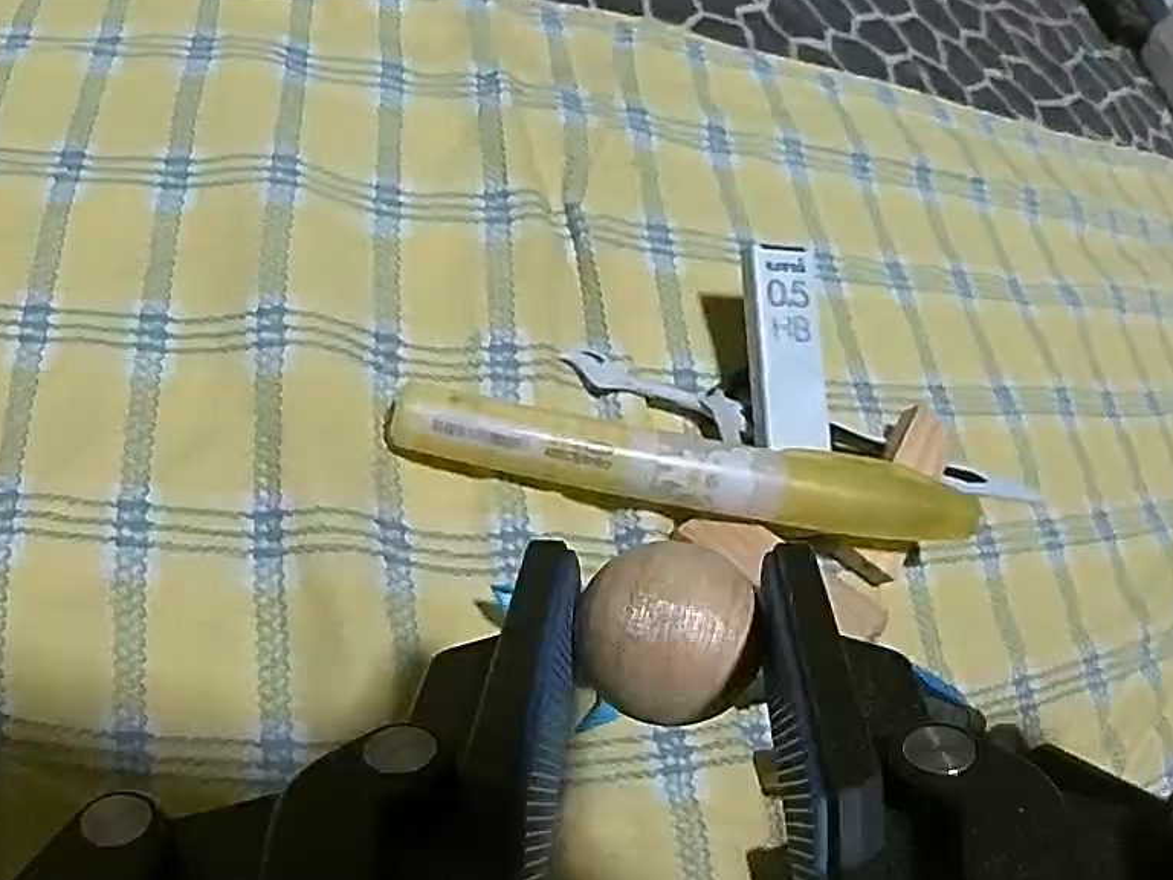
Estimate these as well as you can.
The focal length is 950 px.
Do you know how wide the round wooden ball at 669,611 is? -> About 0.8 in across.
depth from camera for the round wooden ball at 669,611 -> Maybe 4.2 in.
